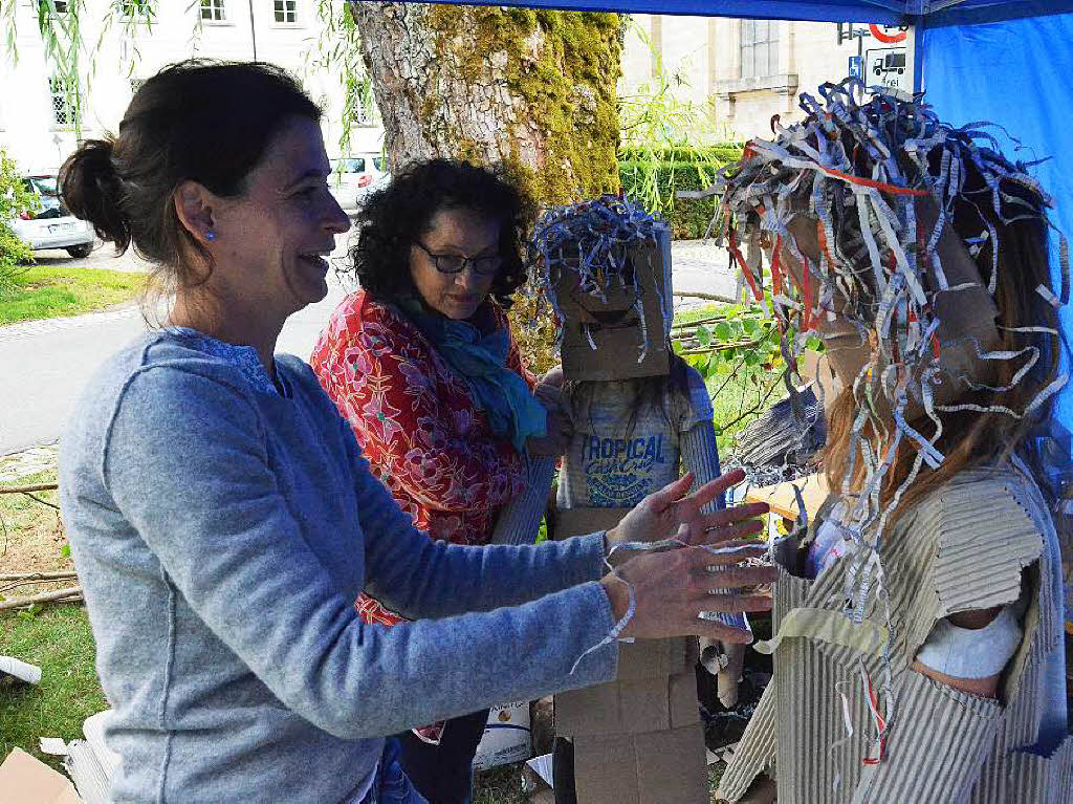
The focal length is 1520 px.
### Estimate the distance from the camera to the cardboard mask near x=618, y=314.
approx. 2.07 meters

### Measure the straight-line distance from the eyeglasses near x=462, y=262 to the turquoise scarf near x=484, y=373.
approx. 0.16 meters

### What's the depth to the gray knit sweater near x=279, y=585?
approx. 1.32 meters

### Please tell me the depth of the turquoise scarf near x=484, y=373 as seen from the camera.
approx. 2.12 meters

